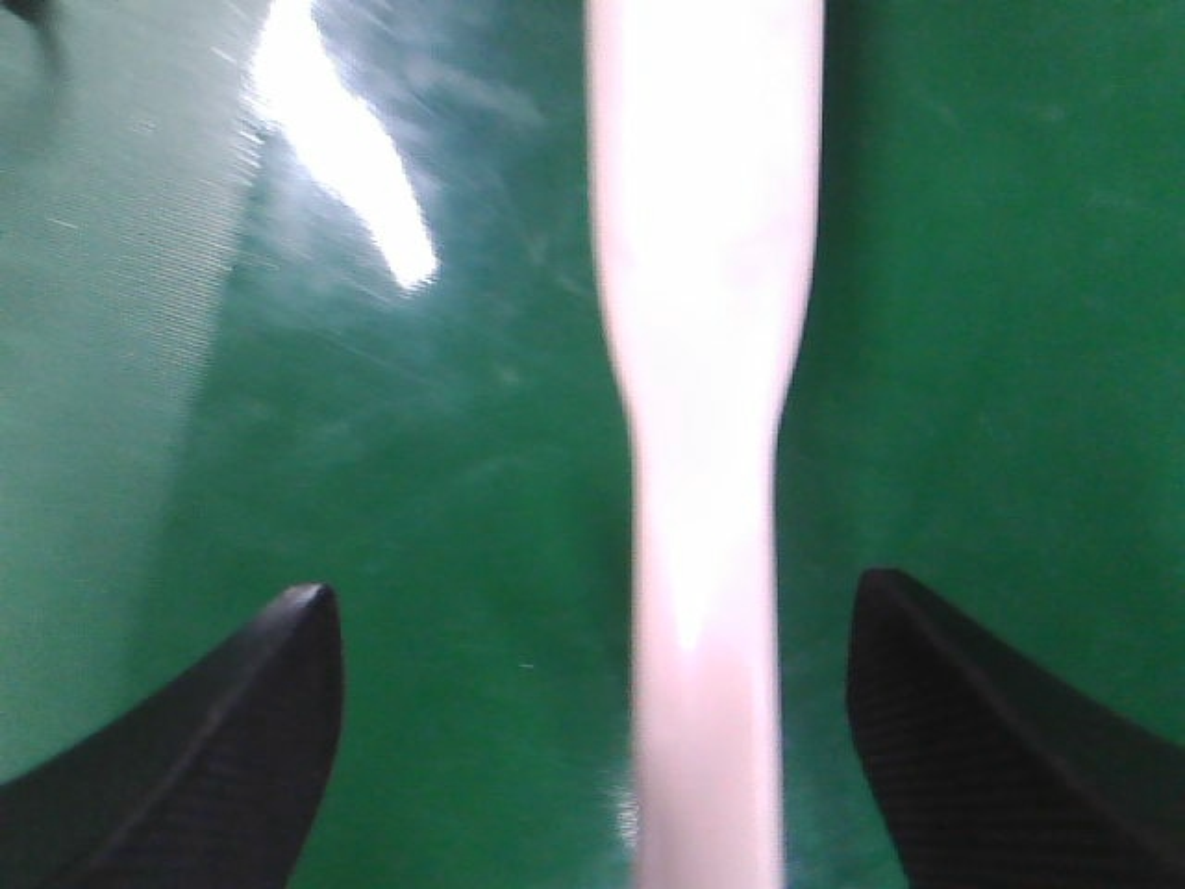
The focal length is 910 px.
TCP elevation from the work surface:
110 mm
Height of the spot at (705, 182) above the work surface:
56 mm
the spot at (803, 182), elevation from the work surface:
51 mm
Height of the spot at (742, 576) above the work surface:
62 mm
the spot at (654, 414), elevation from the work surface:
56 mm
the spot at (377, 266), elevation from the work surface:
0 mm
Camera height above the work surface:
225 mm
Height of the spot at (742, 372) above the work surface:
56 mm
